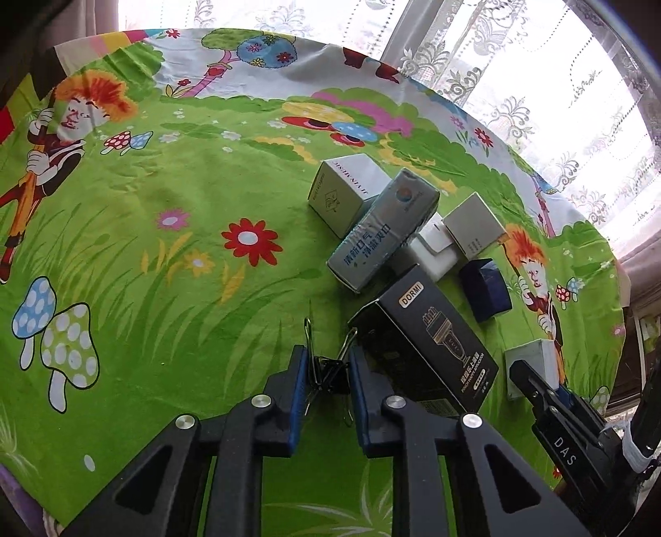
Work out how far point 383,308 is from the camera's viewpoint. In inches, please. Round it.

It's about 4 inches away.

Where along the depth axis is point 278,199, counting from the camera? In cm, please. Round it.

Close to 18 centimetres.

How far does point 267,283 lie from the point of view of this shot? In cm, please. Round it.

15 centimetres from the camera.

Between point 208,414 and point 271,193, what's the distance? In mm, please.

152 millimetres

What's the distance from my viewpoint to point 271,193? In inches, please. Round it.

Depth: 7 inches.

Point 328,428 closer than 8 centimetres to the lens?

No.

